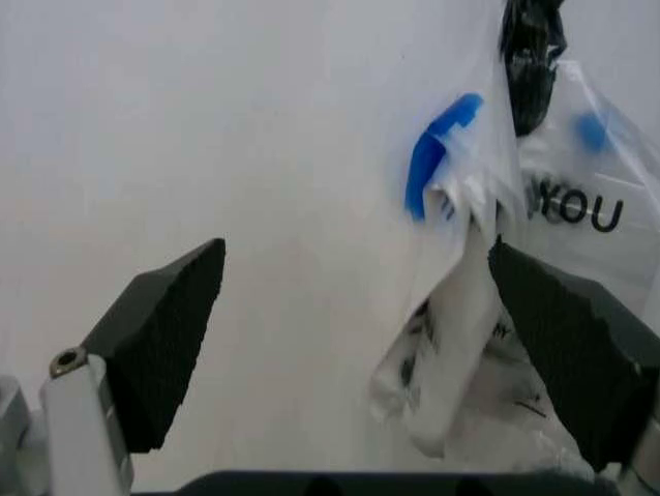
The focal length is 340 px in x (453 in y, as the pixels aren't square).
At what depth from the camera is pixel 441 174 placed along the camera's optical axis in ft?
1.193

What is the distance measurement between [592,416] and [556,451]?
0.467 meters

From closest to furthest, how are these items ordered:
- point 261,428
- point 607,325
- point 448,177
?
1. point 607,325
2. point 448,177
3. point 261,428

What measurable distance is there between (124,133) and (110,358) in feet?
1.266

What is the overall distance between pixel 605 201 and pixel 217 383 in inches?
20.23

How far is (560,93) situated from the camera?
1.260 feet

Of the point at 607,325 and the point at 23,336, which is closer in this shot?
the point at 607,325

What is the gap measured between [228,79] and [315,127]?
106mm

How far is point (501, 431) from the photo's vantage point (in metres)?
0.505

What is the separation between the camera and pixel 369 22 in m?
0.378

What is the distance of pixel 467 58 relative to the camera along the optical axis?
39.8cm

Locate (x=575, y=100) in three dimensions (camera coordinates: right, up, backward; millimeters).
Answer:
(278, 124, -380)

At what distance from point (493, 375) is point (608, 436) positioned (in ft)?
1.425

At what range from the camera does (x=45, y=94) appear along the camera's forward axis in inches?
14.60

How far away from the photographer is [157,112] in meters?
0.385

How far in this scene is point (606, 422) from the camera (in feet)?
0.257

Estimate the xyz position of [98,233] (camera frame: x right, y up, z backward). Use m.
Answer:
(-0.287, 0.013, -0.415)

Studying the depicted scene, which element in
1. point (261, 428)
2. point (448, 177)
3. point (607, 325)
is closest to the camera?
point (607, 325)

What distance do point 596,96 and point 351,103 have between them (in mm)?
272

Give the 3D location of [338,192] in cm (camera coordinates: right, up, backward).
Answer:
(1.2, 5.3, -42.7)

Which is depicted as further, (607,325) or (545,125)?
(545,125)

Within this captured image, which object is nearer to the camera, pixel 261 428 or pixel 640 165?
pixel 640 165

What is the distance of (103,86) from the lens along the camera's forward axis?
37.3 cm
